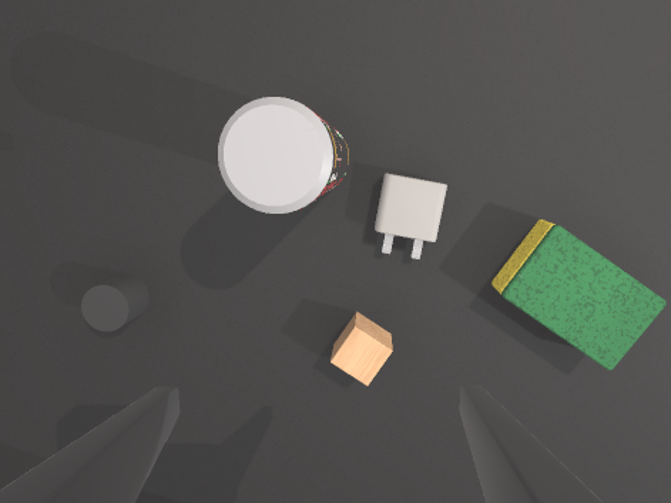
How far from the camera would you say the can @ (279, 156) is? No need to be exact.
20 cm
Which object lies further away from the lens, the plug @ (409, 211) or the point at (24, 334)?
the point at (24, 334)
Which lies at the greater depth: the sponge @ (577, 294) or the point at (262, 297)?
the point at (262, 297)
